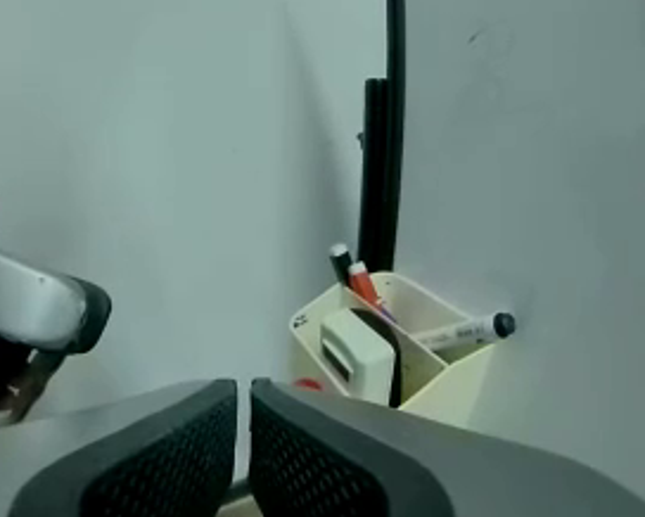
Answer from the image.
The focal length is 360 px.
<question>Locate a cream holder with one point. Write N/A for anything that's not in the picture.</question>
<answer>(439, 390)</answer>
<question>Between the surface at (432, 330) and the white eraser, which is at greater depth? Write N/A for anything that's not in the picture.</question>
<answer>the surface at (432, 330)</answer>
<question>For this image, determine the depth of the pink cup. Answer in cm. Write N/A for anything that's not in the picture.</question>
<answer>N/A</answer>
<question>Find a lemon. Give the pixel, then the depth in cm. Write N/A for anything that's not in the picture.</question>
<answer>N/A</answer>
